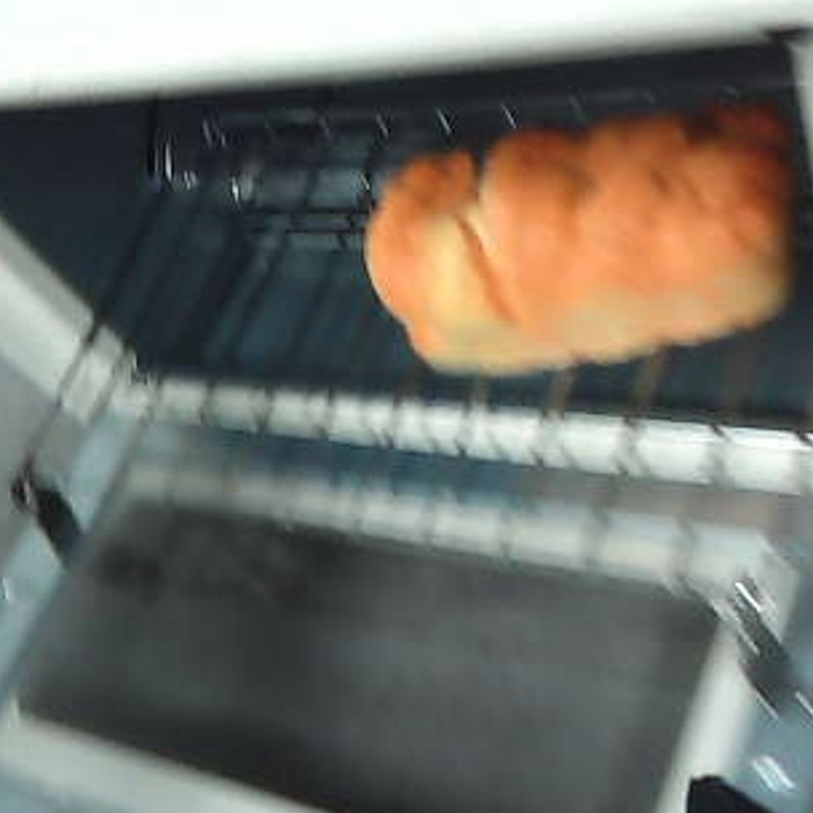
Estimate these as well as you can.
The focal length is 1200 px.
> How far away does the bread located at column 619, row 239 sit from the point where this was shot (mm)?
281 mm, roughly.
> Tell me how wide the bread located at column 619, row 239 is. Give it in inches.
2.2 in or so.
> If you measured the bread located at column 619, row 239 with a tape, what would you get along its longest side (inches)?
Around 4.1 in long.
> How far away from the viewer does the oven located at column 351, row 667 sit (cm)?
I'd estimate 40.2 cm.
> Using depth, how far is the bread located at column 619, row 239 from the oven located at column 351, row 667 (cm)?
Around 17.7 cm.
